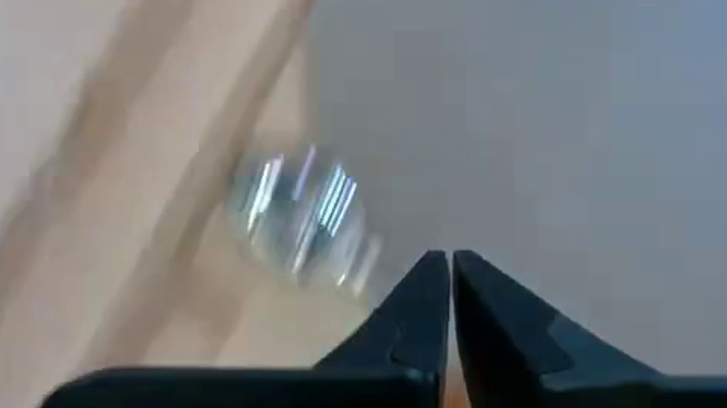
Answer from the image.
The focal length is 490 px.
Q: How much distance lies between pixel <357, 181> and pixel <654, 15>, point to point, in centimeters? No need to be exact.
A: 14 cm
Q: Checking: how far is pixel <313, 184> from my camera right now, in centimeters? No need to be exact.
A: 18 cm
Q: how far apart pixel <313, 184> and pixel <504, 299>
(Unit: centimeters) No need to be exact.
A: 12 cm
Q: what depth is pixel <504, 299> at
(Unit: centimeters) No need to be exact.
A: 8 cm
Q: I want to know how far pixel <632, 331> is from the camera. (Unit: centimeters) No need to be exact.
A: 20 cm
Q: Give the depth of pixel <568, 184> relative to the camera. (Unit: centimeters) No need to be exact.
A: 19 cm
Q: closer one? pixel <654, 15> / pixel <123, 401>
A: pixel <123, 401>
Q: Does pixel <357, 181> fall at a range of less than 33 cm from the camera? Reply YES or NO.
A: YES
